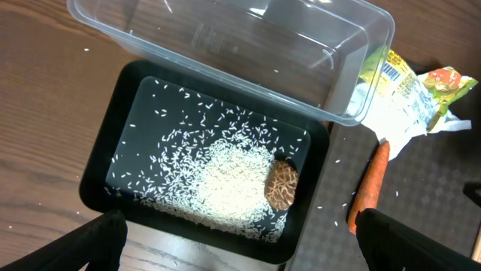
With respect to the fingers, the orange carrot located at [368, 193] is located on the right.
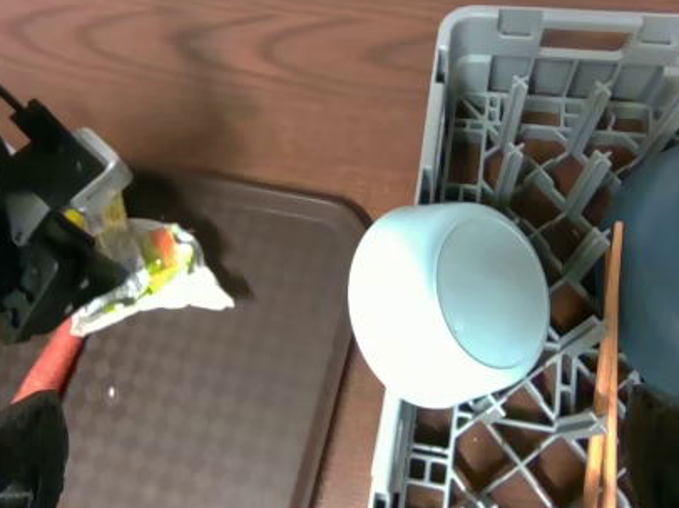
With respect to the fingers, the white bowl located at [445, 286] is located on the right.
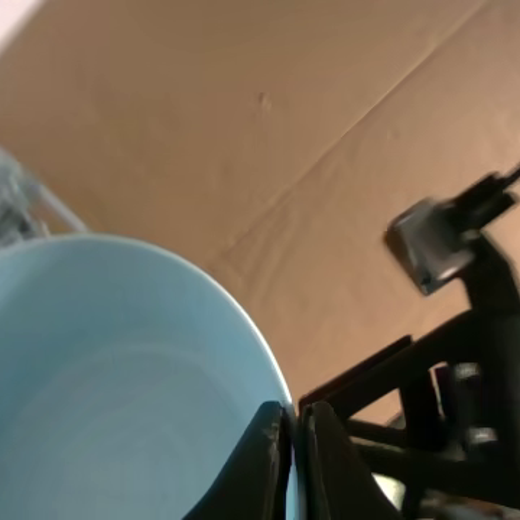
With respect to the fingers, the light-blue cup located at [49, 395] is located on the left.
